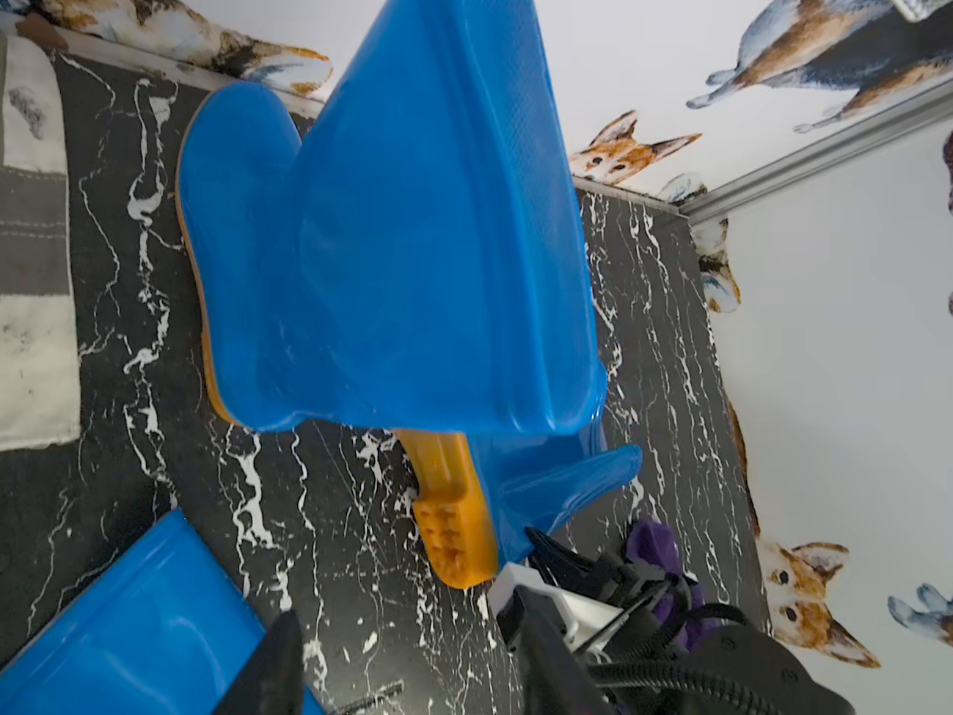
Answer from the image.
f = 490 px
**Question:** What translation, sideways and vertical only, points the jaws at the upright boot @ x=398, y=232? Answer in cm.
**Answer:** 0.6 centimetres to the left and 4.5 centimetres up.

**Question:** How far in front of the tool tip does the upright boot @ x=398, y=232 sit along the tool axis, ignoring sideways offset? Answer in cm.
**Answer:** 12.1 centimetres.

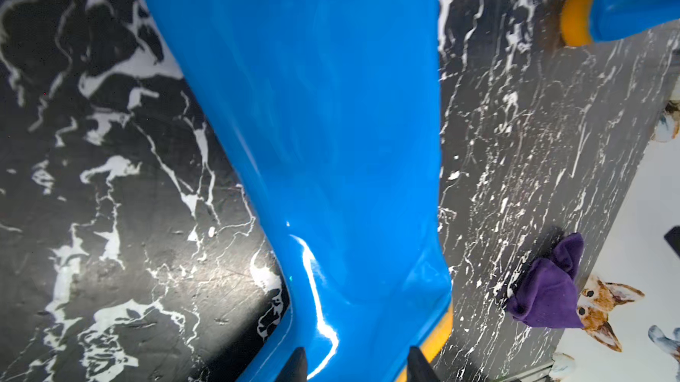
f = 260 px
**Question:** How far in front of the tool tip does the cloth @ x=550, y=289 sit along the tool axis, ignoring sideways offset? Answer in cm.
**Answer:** 25.0 centimetres.

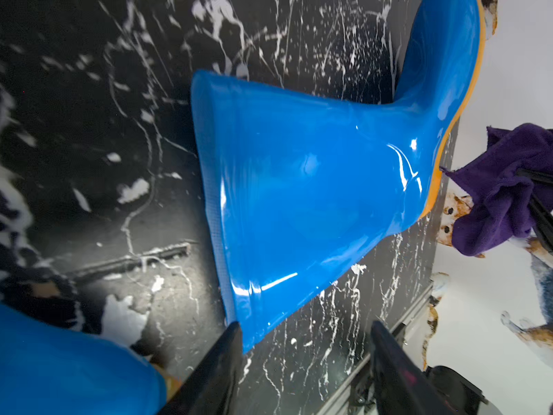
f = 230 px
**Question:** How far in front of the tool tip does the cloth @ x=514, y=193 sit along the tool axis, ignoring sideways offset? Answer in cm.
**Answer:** 15.3 centimetres.

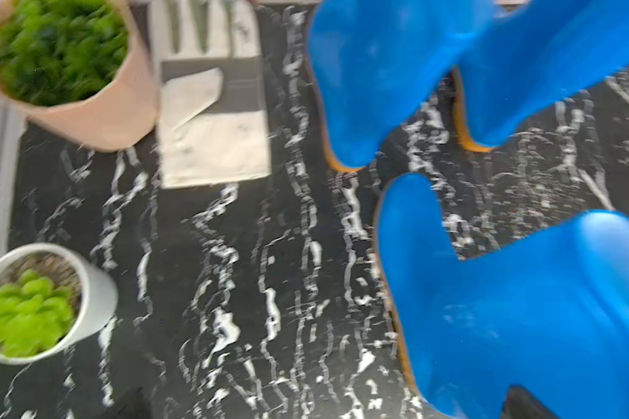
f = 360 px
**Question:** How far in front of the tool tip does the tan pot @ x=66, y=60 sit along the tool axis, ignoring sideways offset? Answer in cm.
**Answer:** 28.7 centimetres.

